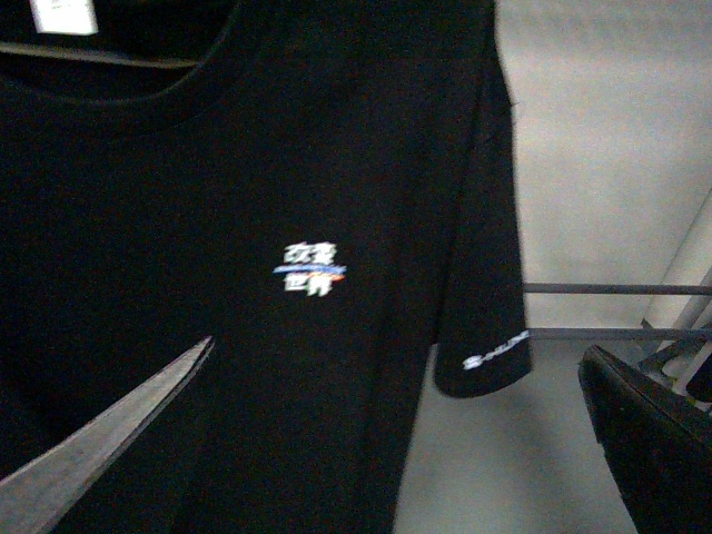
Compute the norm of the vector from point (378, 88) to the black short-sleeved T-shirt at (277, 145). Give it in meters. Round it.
0.07 m

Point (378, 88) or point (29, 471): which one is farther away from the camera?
point (378, 88)

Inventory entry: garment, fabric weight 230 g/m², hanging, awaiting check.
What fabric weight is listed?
The listed fabric weight is 230 g/m².

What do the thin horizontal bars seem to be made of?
Metal

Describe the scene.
A black short-sleeved T-shirt hangs in front of a pale grey background, with small white characters on the chest and white lettering near the sleeve's edge. Thin horizontal bars run behind it on the right. Parts of the gripper show at the lower left and right edges.

